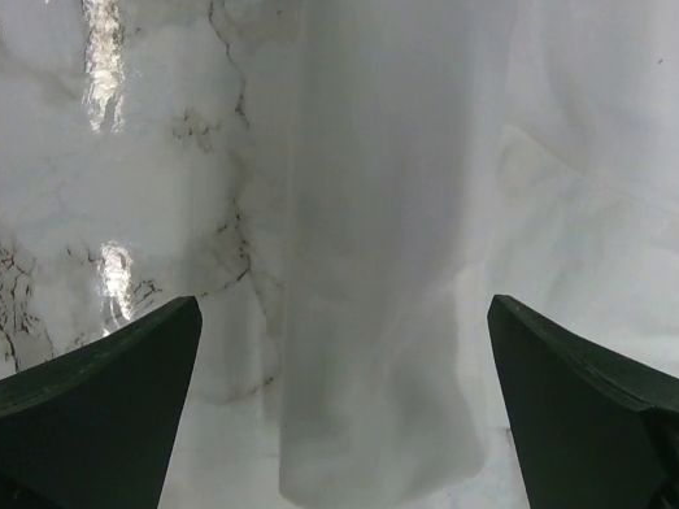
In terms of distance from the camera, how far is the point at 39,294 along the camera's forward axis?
0.591 ft

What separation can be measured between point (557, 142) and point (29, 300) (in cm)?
20.2

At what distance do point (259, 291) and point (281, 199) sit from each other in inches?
1.38

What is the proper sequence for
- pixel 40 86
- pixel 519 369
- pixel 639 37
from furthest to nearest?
pixel 639 37, pixel 40 86, pixel 519 369

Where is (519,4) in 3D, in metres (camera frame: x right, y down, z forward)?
(0.069, -0.095, 0.188)

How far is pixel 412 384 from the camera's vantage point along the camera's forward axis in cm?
19.8

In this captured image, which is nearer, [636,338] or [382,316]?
[382,316]

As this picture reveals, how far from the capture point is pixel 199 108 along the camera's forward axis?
0.588 feet

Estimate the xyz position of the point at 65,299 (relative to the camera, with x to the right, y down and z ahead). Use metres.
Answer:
(-0.095, 0.016, 0.182)

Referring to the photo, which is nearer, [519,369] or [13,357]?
[519,369]

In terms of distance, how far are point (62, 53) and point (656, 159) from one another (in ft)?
0.742

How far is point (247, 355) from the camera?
7.65 inches

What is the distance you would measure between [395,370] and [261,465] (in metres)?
0.064

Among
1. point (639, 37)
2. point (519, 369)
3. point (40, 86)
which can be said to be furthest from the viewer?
point (639, 37)

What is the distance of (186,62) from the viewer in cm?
17.6

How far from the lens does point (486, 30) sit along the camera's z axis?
183 mm

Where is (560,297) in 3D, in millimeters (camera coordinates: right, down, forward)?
(91, 18, 205)

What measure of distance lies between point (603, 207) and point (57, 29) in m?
0.210

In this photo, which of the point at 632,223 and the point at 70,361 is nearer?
the point at 70,361

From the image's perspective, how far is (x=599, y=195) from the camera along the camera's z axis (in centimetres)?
20.0

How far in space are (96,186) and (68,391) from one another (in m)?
0.109

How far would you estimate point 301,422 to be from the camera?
7.79 inches

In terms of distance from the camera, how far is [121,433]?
0.105m
